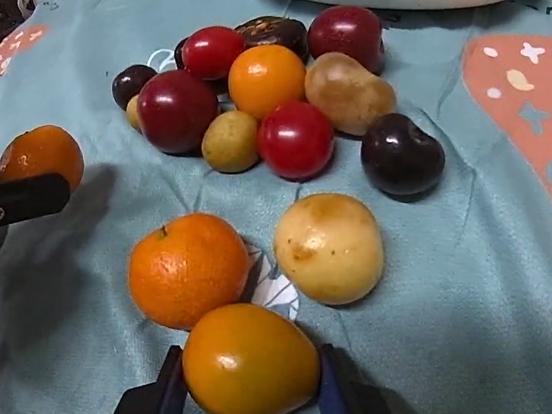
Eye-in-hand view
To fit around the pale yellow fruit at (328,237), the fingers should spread 35 mm.
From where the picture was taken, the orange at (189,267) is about 120 mm away.
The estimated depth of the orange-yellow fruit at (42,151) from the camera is 148 mm.
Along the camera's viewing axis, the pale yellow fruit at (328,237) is 109 mm out.
